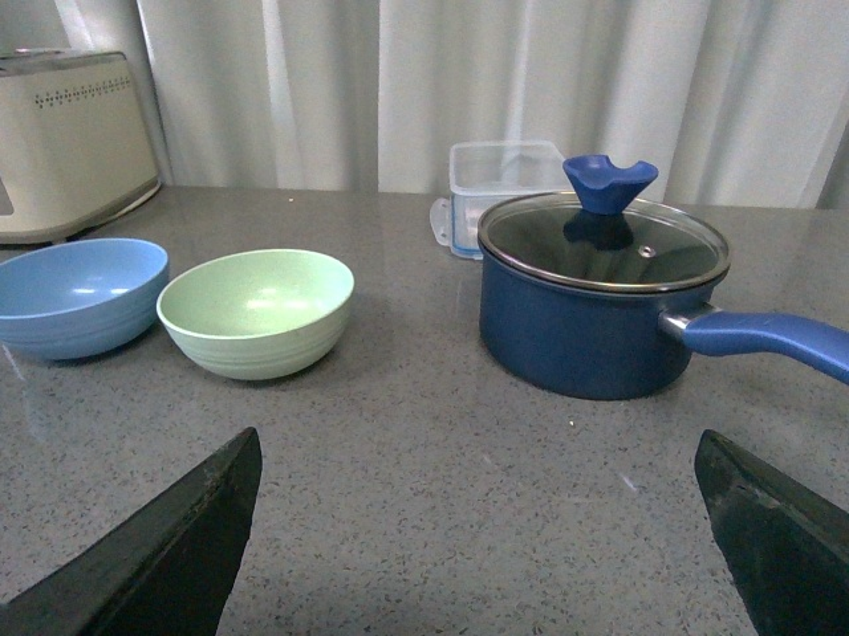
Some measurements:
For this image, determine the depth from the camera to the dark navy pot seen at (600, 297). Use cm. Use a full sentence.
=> From where the picture was taken, the dark navy pot is about 30.2 centimeters away.
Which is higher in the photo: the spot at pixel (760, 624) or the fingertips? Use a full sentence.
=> In the photo, the fingertips appear higher than the spot at pixel (760, 624).
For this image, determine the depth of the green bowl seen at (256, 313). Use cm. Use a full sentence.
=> From where the picture was taken, the green bowl is about 42.2 centimeters away.
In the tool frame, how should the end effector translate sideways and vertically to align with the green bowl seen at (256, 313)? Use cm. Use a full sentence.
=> In the tool frame, pointing the fingers straight at the green bowl seen at (256, 313) calls for a shift of 14.4 centimeters to the left and 13.4 centimeters down.
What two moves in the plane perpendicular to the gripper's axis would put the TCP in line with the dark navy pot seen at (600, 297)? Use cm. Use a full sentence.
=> The sideways and vertical offset from the gripper's axis to the dark navy pot seen at (600, 297) is 9.2 centimeters to the right and 6.8 centimeters down.
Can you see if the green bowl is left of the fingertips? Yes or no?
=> Yes
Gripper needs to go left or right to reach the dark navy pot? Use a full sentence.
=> From the hand's current position, the dark navy pot is to the right.
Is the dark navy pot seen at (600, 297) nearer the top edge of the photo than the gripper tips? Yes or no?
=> Yes.
